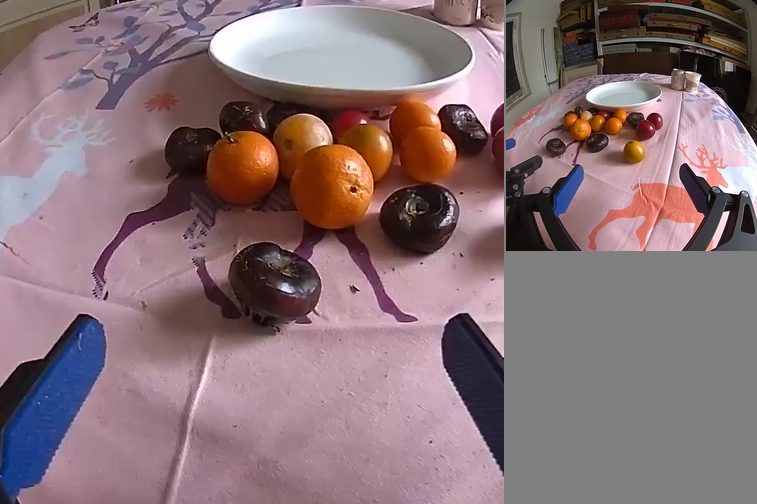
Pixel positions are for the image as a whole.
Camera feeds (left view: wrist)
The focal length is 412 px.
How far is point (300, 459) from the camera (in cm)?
13.6
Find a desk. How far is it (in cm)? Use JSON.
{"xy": [279, 467], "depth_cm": 13.4}
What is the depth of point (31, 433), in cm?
6.5
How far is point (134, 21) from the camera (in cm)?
57.9
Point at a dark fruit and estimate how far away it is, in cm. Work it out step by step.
Pixel: (273, 281)
Edge pixels: (230, 265), (315, 307)
Apparent span = sqrt((315 - 230)^2 + (307 - 265)^2) = 95 px
True span ≈ 4.2 cm
Distance = focal length * true span / apparent span = 412 * 4.2 / 95 = 18.2 cm
